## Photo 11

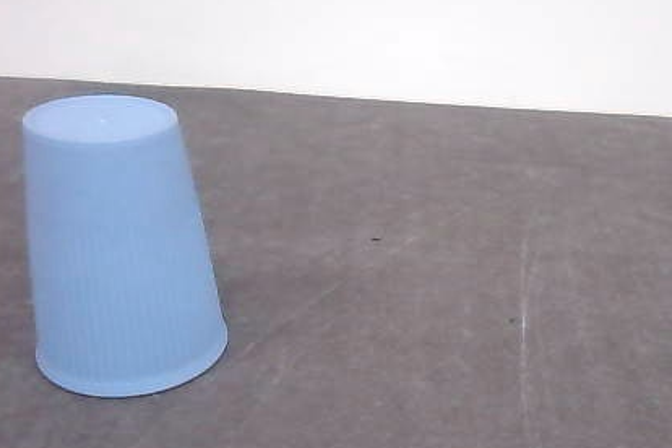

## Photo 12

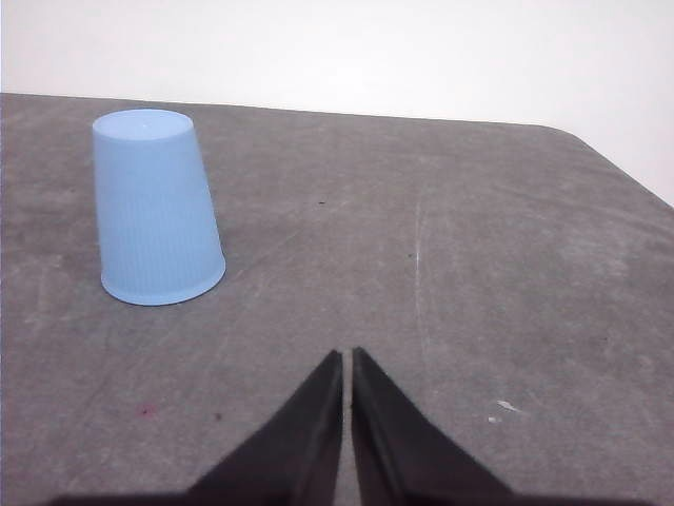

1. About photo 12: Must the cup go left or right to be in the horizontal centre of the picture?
right
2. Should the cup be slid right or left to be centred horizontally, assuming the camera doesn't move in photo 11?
right
